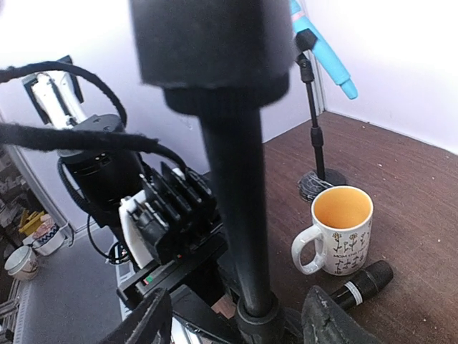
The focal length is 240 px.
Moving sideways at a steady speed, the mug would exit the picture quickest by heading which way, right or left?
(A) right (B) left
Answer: (A)
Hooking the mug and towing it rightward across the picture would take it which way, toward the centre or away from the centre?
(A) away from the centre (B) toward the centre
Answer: (A)
